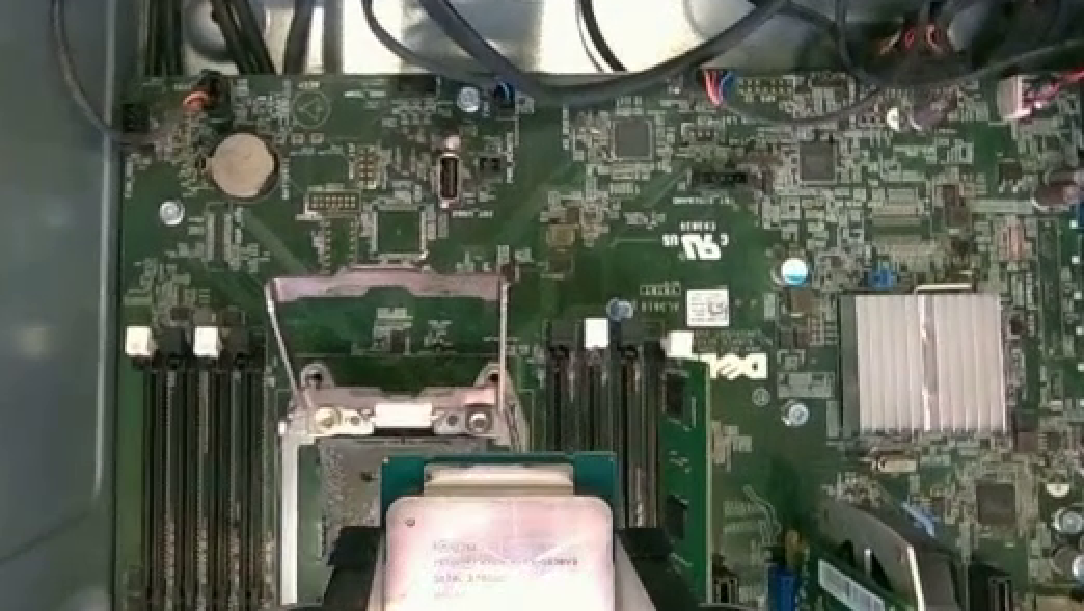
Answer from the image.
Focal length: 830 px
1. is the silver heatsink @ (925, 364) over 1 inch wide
Yep.
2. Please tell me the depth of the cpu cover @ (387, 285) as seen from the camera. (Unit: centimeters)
25.8 centimeters.
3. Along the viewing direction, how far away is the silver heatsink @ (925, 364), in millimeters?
243 millimeters.
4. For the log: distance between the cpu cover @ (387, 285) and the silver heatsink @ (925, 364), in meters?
0.163 meters.
